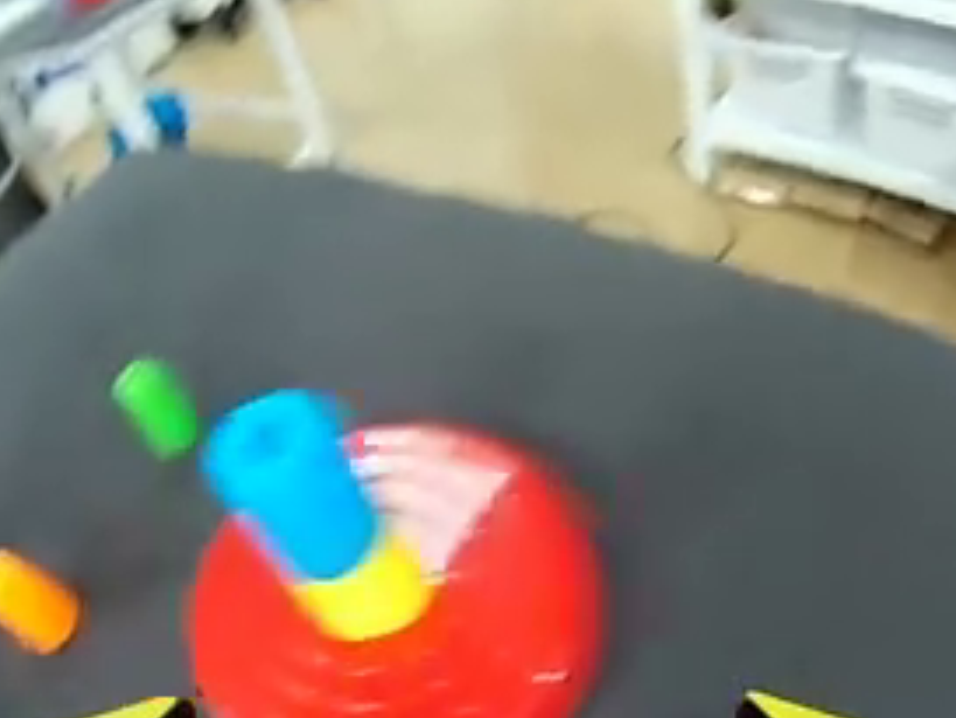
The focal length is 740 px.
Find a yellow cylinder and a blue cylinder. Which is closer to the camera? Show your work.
Yellow cylinder: at (379, 597), depth: about 26.4 cm
Blue cylinder: at (278, 471), depth: about 21.1 cm
Depths: 21.1 < 26.4
Closer to the camera: blue cylinder
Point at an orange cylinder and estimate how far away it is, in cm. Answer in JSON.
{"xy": [15, 593], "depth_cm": 30.3}
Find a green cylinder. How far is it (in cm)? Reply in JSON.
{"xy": [155, 401], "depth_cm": 36.9}
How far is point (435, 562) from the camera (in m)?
0.294
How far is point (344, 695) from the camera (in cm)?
26.7
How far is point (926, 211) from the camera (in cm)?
142.5
